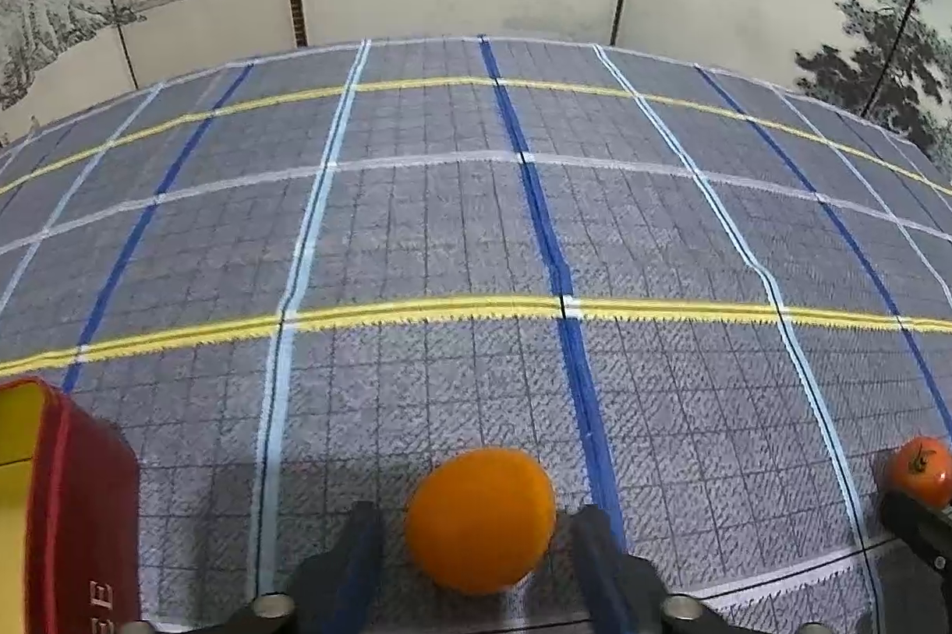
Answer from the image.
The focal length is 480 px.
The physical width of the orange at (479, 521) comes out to 0.037 metres.
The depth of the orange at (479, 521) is 0.105 metres.
